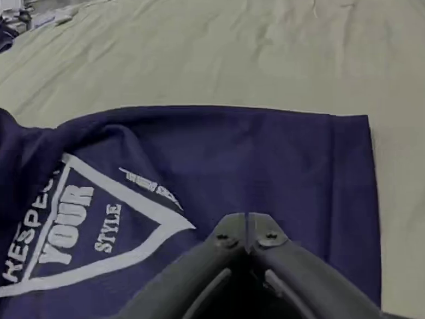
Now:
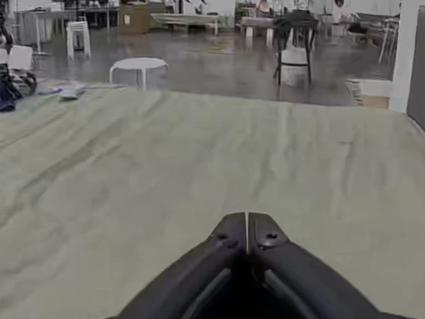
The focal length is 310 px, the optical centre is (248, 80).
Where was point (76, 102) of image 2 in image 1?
[70, 22]
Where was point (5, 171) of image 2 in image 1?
[7, 101]
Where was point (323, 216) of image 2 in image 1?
[326, 73]
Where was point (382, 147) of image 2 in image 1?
[387, 7]
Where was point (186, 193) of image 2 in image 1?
[181, 73]
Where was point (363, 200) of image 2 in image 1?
[369, 55]
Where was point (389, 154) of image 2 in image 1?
[394, 12]
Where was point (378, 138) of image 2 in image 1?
out of view
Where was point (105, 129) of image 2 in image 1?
[99, 36]
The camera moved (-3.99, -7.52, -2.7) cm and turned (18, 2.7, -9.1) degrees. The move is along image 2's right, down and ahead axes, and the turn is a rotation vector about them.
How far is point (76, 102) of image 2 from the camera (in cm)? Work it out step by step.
Match in image 1: (70, 22)
Lens distortion: too large to triangulate
Estimated depth ≈ 96.9 cm
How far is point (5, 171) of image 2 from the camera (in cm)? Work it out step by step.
Match in image 1: (7, 101)
Lens distortion: too large to triangulate
Estimated depth ≈ 51.5 cm
